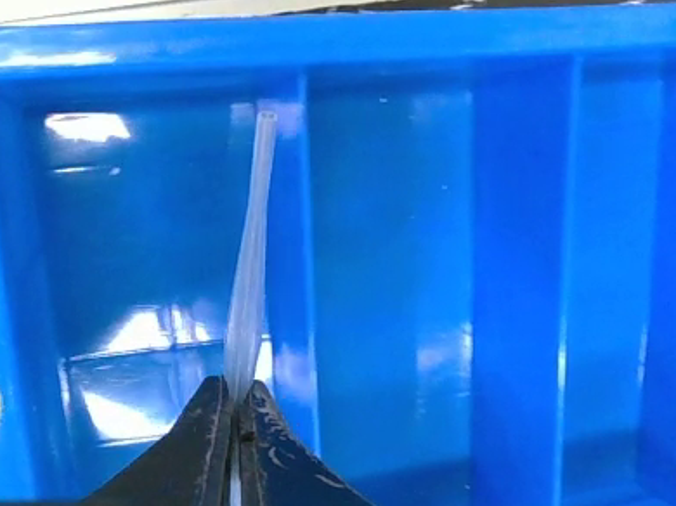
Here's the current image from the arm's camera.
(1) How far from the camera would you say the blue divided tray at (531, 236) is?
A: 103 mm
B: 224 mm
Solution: B
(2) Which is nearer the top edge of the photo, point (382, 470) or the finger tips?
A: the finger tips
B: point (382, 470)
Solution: A
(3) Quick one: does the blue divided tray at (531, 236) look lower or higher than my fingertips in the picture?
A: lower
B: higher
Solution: B
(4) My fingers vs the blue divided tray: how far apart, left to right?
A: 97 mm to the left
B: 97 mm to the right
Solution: B
